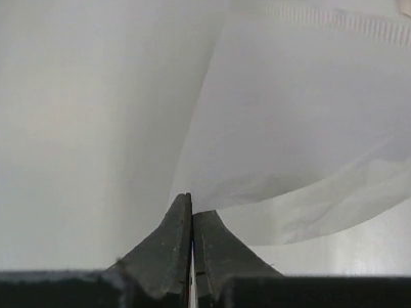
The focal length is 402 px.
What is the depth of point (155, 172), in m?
0.345
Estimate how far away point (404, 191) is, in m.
0.300
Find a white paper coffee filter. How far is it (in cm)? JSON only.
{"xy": [334, 124], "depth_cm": 29.9}
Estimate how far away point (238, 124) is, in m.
0.325
